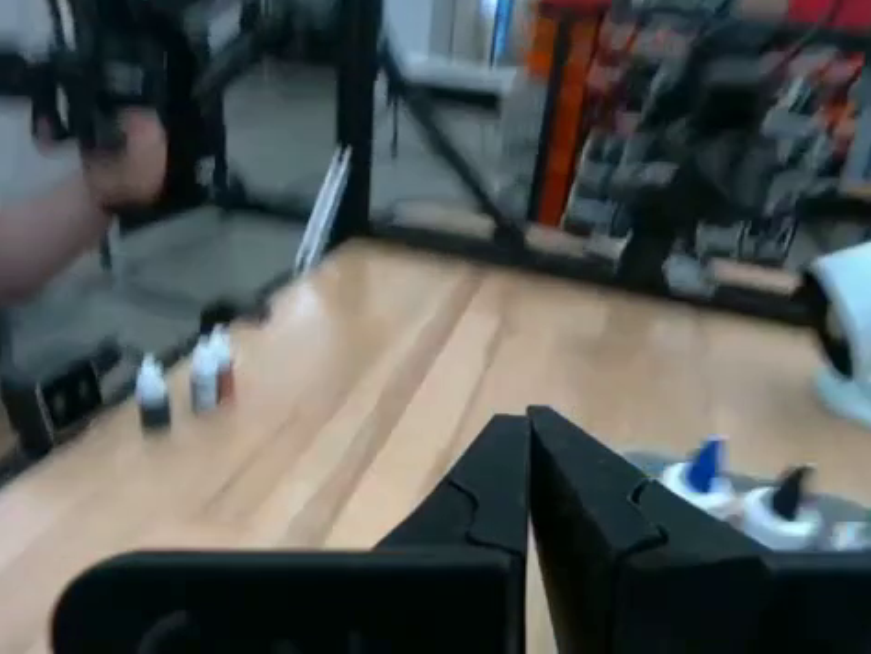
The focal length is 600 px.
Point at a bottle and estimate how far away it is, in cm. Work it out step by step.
Position in the image: (153, 397)
Edge pixels: (144, 359), (158, 430)
Size in the image = √((158 − 144)² + (430 − 359)²) = 72 px
True size ≈ 4.9 cm
Depth = focal length × true size ÷ size in the image = 600 × 4.9 ÷ 72 = 40.8 cm
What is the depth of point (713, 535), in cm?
6.2
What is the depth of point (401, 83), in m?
0.674
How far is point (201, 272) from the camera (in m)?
2.498
